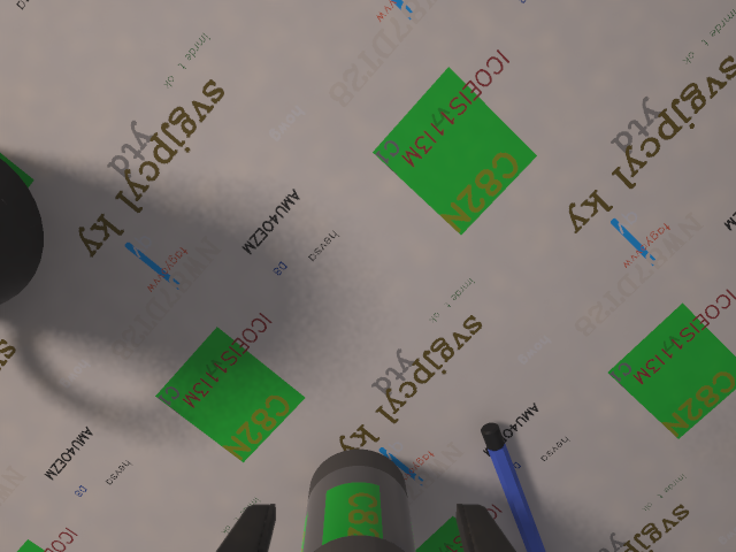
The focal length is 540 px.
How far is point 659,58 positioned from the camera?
237mm

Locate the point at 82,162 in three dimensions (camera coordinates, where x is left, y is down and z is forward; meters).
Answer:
(0.128, -0.051, 0.242)

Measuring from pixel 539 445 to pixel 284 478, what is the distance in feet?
0.44

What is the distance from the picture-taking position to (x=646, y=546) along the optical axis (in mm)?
299

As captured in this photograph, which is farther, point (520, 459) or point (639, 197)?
point (520, 459)

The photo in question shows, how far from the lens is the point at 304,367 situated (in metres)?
0.27

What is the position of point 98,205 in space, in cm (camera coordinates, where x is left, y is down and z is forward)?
(12.4, -3.2, 24.7)

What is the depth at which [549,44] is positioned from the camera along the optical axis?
23.5cm

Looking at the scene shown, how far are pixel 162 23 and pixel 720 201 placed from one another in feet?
0.87

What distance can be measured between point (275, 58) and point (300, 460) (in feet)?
0.65

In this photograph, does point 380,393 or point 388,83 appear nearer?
point 388,83

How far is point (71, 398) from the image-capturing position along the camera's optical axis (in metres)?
0.27

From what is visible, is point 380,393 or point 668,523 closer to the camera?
point 380,393

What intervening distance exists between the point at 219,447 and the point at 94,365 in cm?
7.4

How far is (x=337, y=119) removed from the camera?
0.788ft

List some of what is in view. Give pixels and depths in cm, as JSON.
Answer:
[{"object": "pencil", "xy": [512, 487], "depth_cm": 27.7}]

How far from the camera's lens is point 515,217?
9.95 inches

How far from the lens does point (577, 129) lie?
24.4cm
